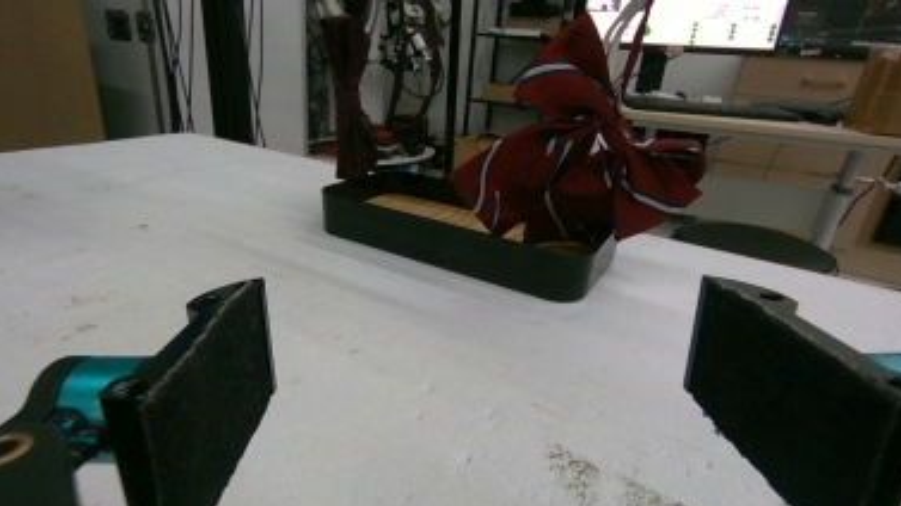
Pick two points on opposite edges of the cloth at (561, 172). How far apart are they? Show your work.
Actual size ≈ 9.5 cm
Edges: (494, 232), (623, 119)
Apparent size = √((623 − 494)² + (232 − 119)²) = 171 px
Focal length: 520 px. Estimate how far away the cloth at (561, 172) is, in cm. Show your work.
Depth = focal length × actual size ÷ apparent size = 520 × 9.5 ÷ 171 = 28.9 cm
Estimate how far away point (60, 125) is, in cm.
168.6
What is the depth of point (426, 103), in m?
2.953
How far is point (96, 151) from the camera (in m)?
0.575
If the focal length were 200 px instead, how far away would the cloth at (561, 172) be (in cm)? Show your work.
Depth = focal length × actual size ÷ apparent size = 200 × 9.5 ÷ 171 = 11.1 cm
